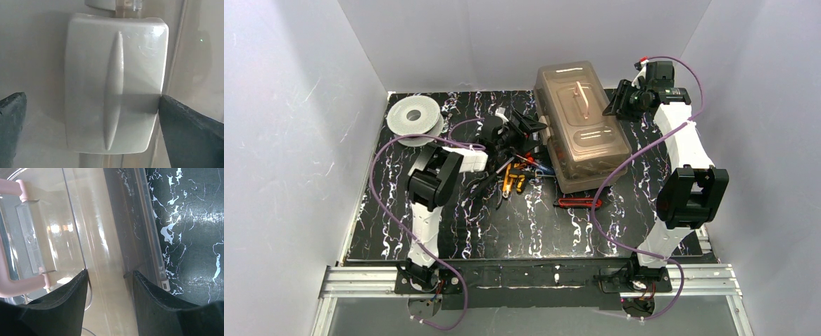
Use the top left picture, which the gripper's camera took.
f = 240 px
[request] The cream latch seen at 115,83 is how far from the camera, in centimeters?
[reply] 13.5 centimeters
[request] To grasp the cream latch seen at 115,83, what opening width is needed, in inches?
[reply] 2.2 inches
